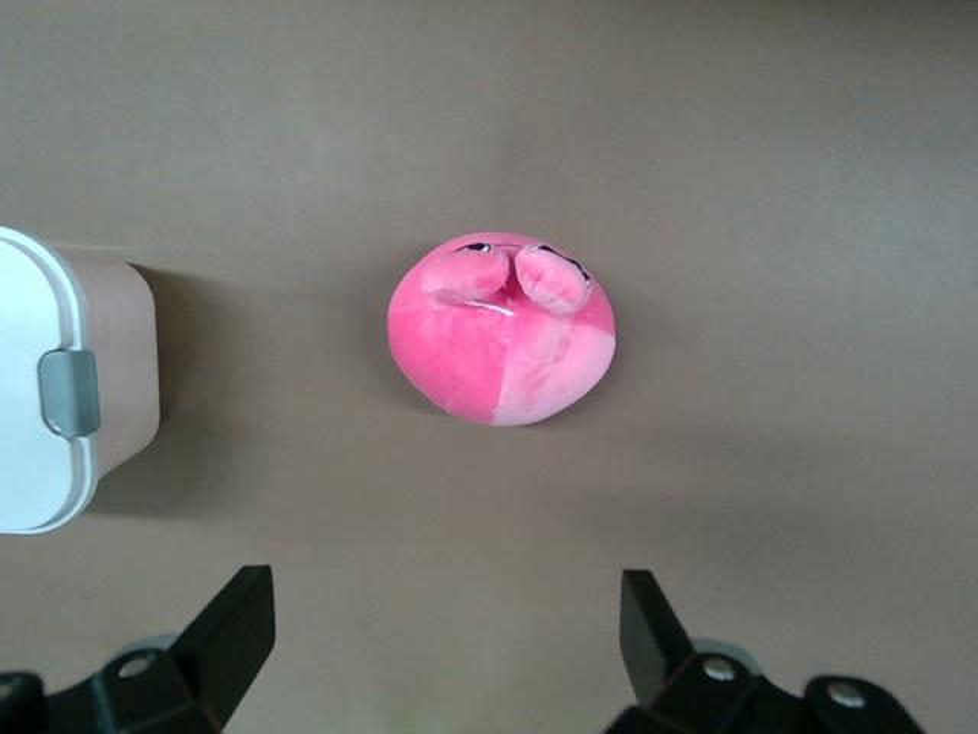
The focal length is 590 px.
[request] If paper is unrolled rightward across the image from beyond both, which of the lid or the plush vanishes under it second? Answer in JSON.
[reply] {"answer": "the plush"}
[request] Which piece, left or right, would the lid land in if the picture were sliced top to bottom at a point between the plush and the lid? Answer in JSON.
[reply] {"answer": "left"}
